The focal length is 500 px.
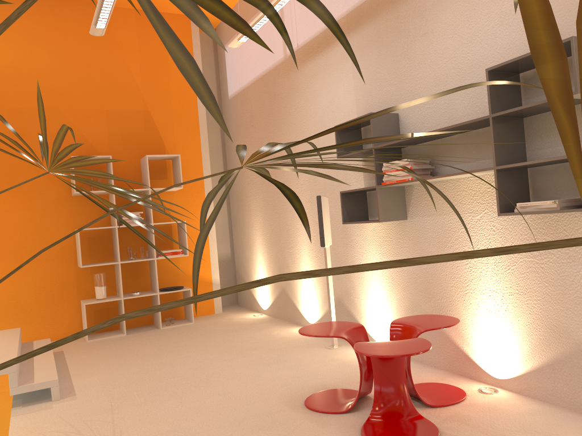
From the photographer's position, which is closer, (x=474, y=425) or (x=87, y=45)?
(x=474, y=425)

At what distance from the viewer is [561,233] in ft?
8.67

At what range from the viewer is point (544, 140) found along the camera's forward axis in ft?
8.83

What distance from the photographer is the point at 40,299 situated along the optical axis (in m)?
5.55

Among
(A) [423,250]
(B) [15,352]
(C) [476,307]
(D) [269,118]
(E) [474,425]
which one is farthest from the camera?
(D) [269,118]

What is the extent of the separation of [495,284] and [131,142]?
4569 mm

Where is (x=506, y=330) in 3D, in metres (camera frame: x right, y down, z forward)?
(1.28, 0.67, 3.00)

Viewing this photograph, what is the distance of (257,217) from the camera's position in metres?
6.13

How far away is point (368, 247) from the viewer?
4.16 metres

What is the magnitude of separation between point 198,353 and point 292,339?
89cm

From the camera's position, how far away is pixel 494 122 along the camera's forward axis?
8.80 feet

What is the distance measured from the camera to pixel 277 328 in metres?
5.27

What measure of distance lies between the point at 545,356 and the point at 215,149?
5.25 meters

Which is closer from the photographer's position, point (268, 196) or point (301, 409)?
point (301, 409)

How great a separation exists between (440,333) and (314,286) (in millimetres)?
1726

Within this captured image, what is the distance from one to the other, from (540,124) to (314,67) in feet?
8.10

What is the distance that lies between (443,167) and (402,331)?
113 centimetres

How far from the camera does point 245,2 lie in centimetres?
600

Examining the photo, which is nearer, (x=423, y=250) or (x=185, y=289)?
(x=423, y=250)

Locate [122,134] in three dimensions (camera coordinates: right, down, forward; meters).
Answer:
(-2.01, -1.00, 6.02)

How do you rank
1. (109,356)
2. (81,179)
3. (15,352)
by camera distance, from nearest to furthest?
1. (81,179)
2. (15,352)
3. (109,356)

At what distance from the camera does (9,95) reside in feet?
18.0

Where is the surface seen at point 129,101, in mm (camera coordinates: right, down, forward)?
(-1949, -1408, 6076)
